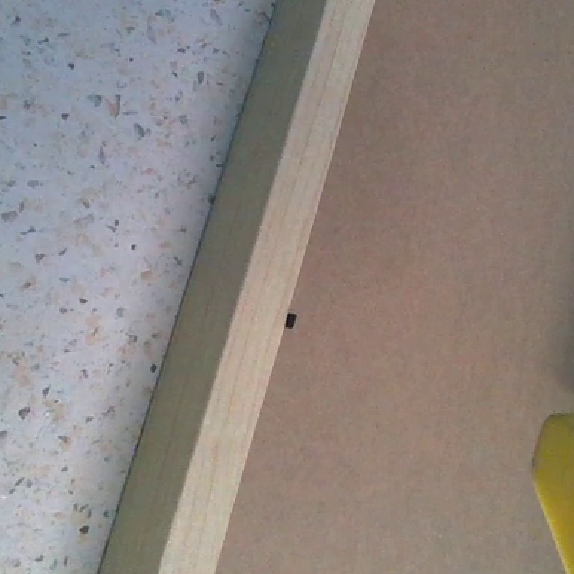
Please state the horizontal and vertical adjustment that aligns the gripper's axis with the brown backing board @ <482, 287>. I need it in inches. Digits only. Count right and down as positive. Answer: +3.8, +2.2
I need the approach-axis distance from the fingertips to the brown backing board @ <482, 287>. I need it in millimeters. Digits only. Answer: 136
